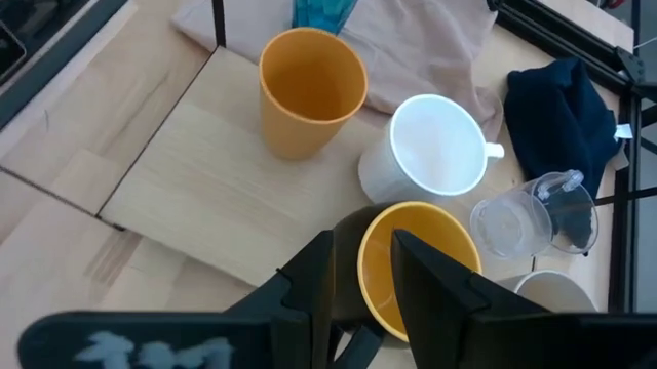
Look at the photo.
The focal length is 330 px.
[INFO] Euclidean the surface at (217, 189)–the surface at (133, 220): 0.069 meters.
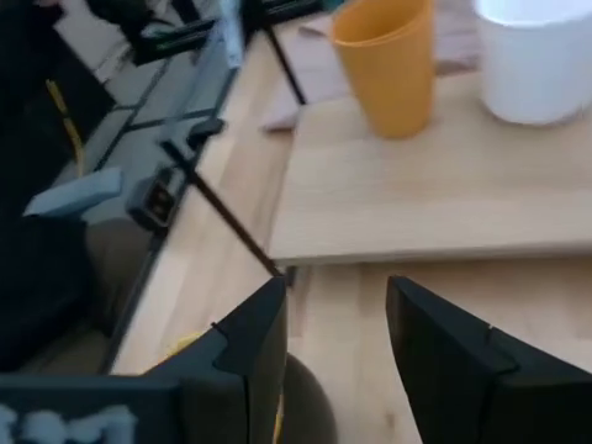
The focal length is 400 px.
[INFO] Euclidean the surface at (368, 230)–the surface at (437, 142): 0.099 meters.
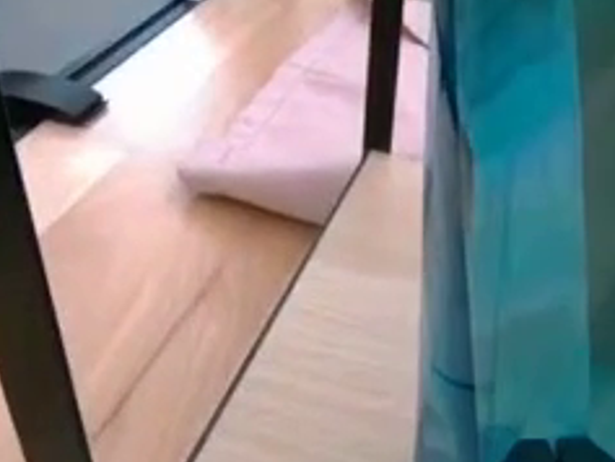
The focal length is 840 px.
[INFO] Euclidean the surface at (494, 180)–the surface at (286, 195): 0.260 meters.
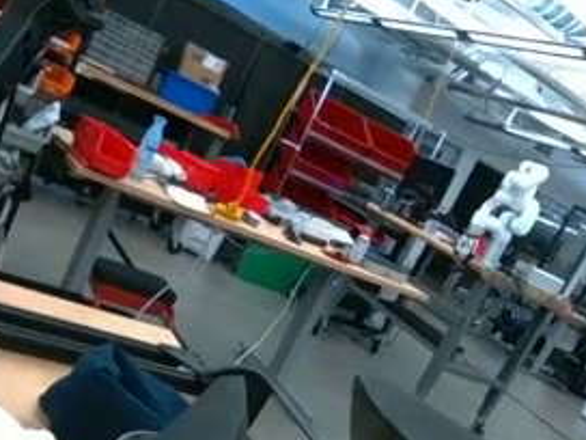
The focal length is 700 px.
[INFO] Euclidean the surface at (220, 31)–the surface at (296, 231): 2.238 meters.
